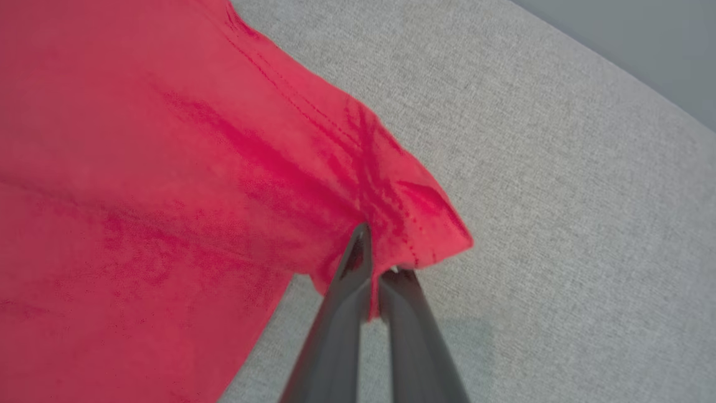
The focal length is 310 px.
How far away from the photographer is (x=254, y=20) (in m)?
0.162

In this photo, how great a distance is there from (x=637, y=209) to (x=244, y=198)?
0.229 metres

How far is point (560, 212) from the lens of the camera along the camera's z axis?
173 mm

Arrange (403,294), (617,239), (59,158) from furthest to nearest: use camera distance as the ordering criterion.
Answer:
(617,239) → (59,158) → (403,294)

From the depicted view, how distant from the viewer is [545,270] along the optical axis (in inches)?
6.61

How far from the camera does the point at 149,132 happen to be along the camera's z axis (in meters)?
0.141

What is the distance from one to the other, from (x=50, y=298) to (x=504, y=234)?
22.4 cm

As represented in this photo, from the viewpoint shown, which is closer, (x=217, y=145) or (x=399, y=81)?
(x=217, y=145)

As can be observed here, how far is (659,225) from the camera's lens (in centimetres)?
18.2

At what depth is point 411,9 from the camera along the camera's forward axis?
17.8cm

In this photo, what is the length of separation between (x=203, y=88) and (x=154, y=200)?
5.7 centimetres

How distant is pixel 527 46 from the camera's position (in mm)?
188

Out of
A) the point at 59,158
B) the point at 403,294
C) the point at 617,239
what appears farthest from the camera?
the point at 617,239

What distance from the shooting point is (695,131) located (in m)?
0.202

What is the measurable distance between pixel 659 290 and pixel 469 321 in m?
0.128

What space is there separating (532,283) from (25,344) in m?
0.251

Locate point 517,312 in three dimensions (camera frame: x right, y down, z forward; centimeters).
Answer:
(8.7, 6.1, 16.3)

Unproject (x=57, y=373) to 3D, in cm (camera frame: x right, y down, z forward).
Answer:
(-13.7, 7.8, 13.2)

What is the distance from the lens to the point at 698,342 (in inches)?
7.07

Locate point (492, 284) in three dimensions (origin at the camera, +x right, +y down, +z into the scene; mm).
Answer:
(72, 45, 163)

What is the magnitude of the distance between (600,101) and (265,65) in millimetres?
205

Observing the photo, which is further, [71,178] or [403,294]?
[71,178]

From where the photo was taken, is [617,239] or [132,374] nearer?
[132,374]
